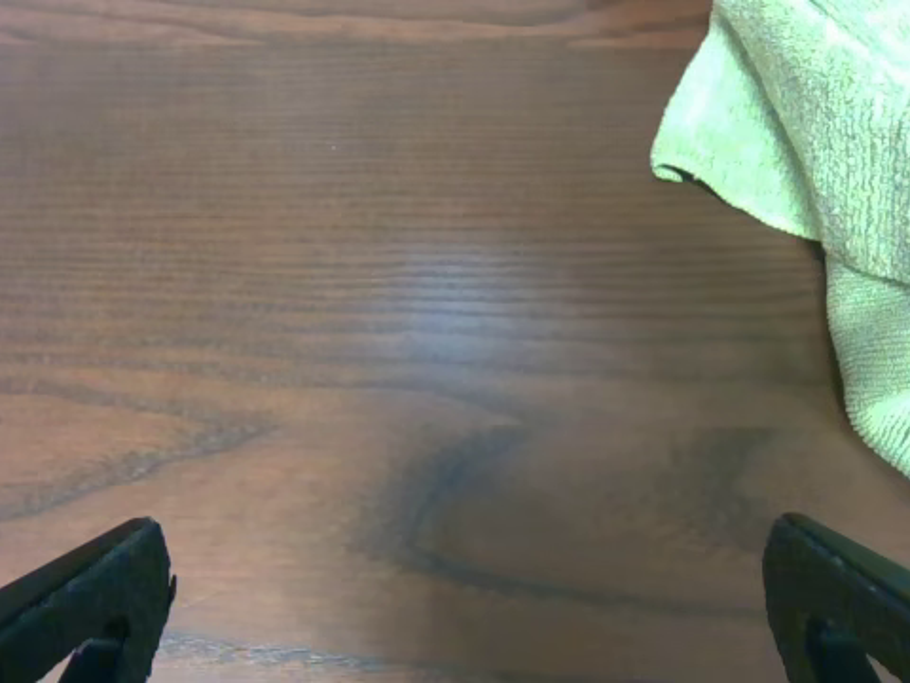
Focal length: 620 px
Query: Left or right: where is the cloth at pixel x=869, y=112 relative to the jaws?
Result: For the cloth at pixel x=869, y=112, it's right.
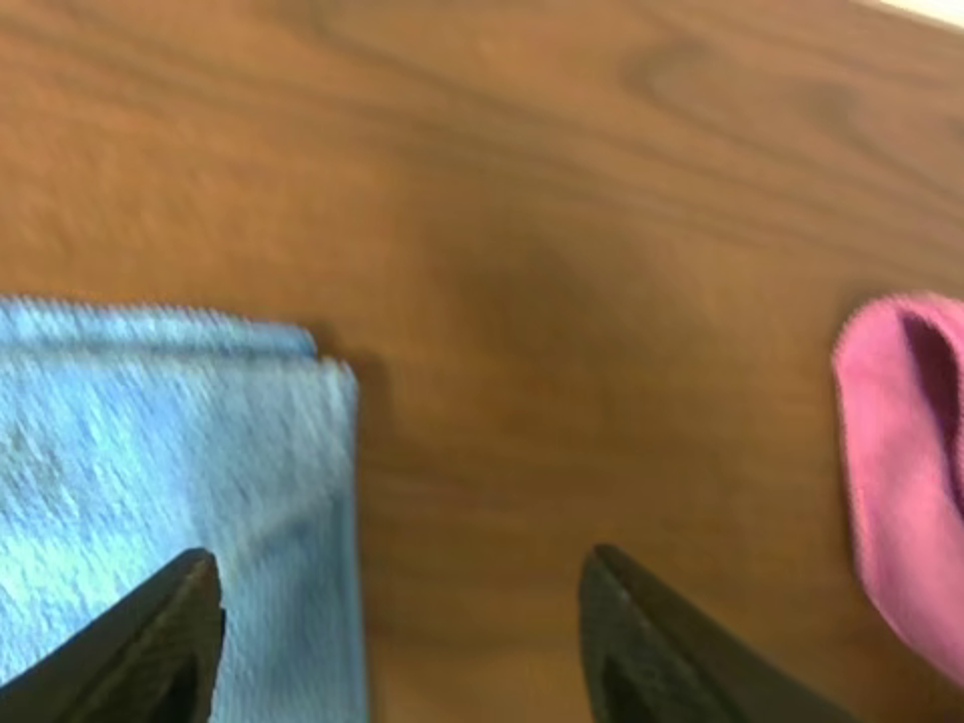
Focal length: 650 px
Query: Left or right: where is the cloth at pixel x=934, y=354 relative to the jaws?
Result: For the cloth at pixel x=934, y=354, it's right.
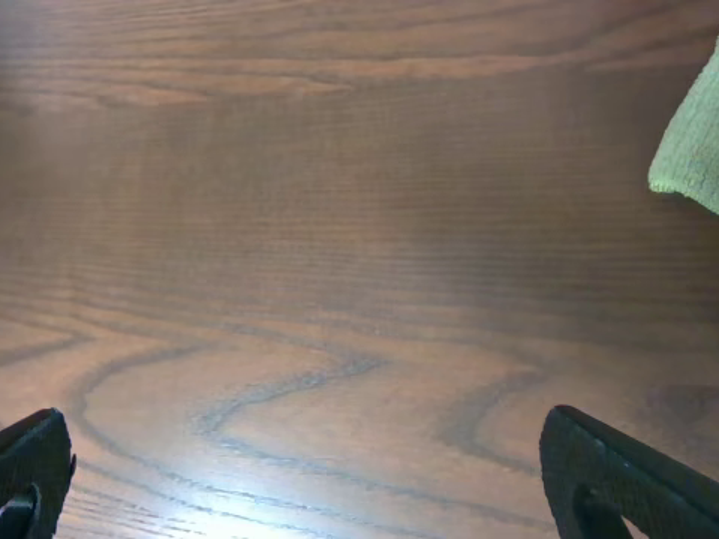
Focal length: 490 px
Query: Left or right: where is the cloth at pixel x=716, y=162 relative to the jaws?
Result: For the cloth at pixel x=716, y=162, it's right.
